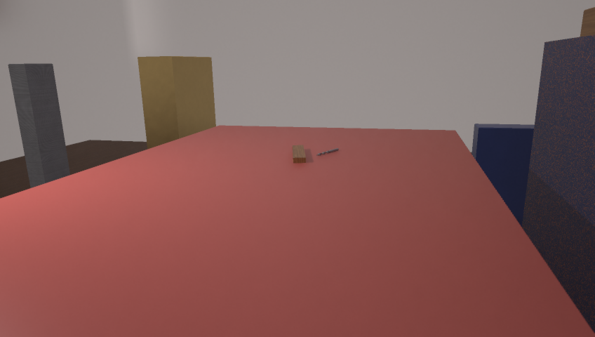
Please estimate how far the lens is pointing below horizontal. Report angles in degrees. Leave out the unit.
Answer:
14
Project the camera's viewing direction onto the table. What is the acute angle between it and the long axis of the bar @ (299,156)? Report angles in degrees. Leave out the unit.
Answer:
1
